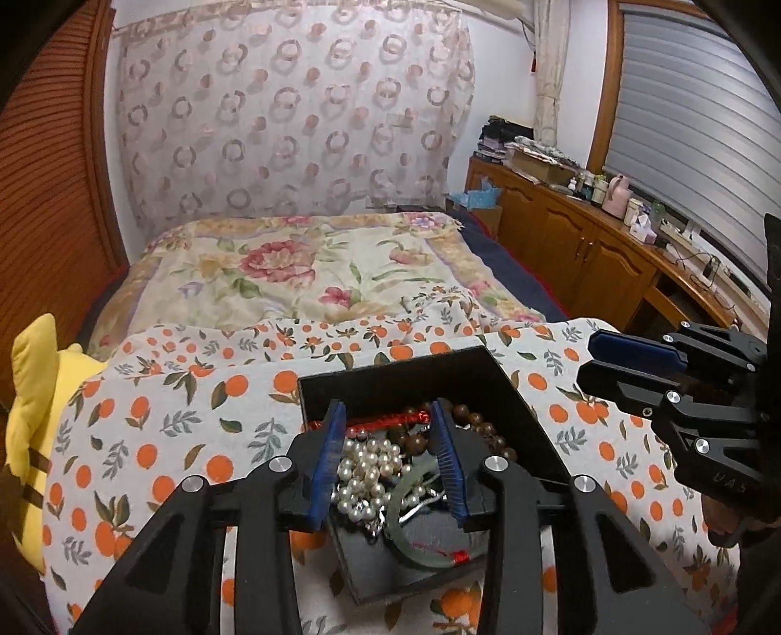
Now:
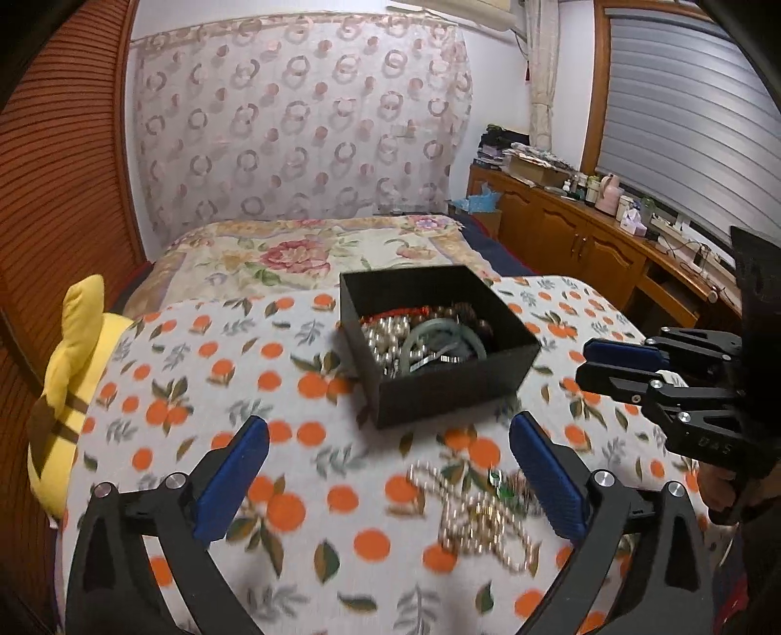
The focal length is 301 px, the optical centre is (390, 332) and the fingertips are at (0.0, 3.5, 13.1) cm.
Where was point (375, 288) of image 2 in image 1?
[349, 392]
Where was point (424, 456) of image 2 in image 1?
[415, 627]
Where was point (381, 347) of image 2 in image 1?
[361, 493]
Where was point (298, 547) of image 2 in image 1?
out of view
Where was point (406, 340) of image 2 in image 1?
[396, 486]
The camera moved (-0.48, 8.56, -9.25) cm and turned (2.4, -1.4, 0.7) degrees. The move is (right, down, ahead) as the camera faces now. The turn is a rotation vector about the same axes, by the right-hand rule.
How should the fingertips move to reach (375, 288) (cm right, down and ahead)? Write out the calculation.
In image 1: (349, 392)
Lens distortion: small
Corrected for the turn = (349, 392) rotated by (-2.4, 1.4, -0.7) degrees = (357, 405)
Disparity in y = 405 − 288 = 117 px
Pixels from centre = 405 − 332 = 73 px
Depth = (focal length × move down − pixels from centre × move ahead) / disparity = (301 × 8.56 − 73 × (-9.25)) / 117 = (2576.56 − (-675.25)) / 117 = 3251.81 / 117 = 27.8 cm
Right of the camera = (x − centre x) × depth / focal length = (375 − 390) × 27.8 / 301 = -1.4 cm
Down from the camera = (y − centre y) × depth / focal length = (288 − 332) × 27.8 / 301 = -4.1 cm
Offset = (right, down, depth) − fingertips = (-1.4, -4.1, 27.8) − (0.0, 3.5, 13.1) = (-1.4, -7.6, 14.7) cm
Would closing now pinch that exact spot? no
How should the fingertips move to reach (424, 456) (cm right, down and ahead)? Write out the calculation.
In image 1: (415, 627)
Lens distortion: too large to triangulate
Depth ≈ 19.1 cm
Right of the camera ≈ 2.3 cm
Down from the camera ≈ 8.4 cm
Offset = (right, down, depth) − fingertips = (2.3, 8.4, 19.1) − (0.0, 3.5, 13.1) = (2.3, 4.9, 6.0) cm
Would closing now pinch that exact spot? no
